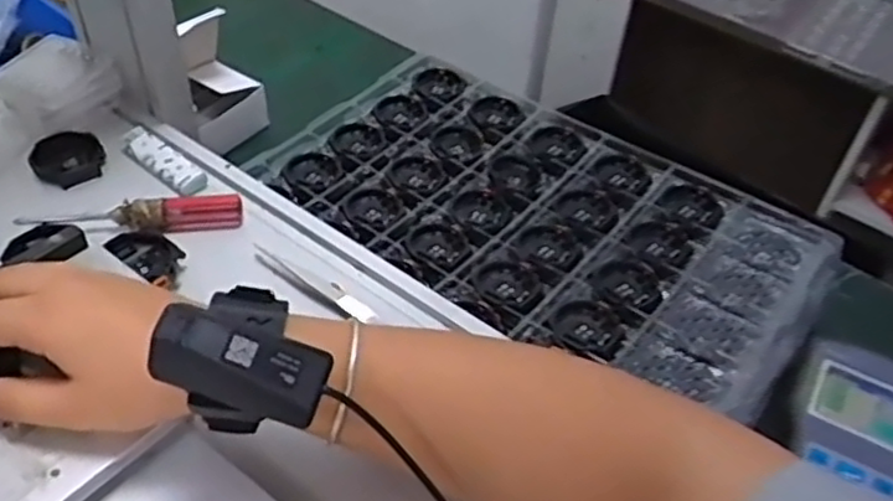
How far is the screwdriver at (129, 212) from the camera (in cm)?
52.0
